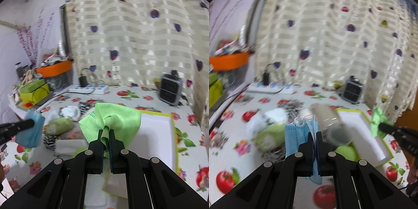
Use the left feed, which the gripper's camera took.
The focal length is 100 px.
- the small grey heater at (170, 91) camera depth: 14.5 in
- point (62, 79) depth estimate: 27.7 in
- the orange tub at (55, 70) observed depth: 22.9 in
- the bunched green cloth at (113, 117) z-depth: 4.9 in
